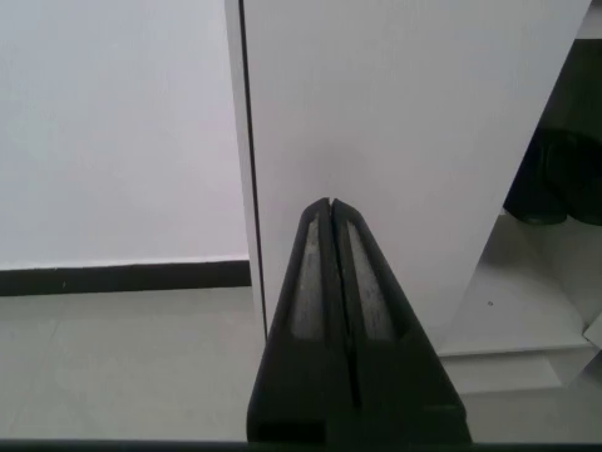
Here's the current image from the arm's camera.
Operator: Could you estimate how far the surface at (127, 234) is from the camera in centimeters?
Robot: 78.2 cm
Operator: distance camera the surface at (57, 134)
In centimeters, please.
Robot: 65.0 cm
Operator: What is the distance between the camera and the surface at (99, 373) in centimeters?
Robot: 74.5 cm
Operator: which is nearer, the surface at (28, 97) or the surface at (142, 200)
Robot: the surface at (28, 97)
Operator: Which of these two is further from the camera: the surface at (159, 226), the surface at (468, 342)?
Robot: the surface at (159, 226)
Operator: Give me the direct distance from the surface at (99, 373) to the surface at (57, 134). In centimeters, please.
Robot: 43.3 cm
